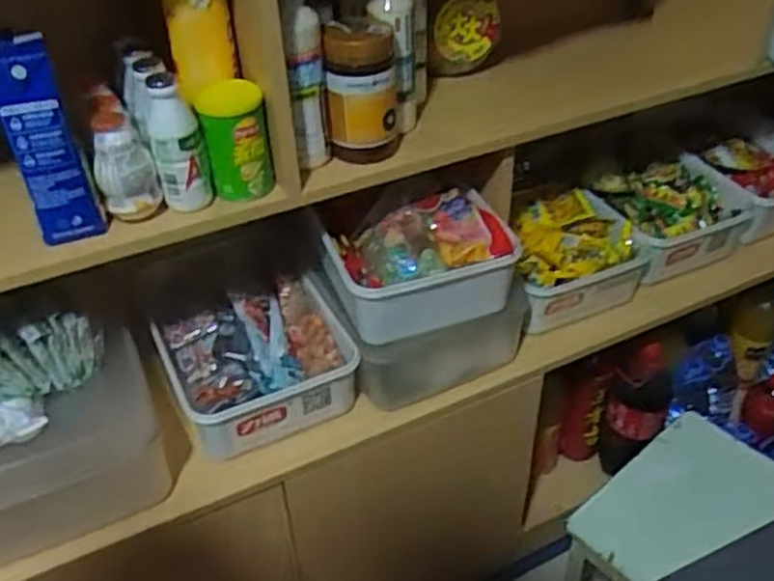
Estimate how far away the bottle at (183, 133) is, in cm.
75.9
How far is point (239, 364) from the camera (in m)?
0.935
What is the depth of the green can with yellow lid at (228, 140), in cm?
79.0
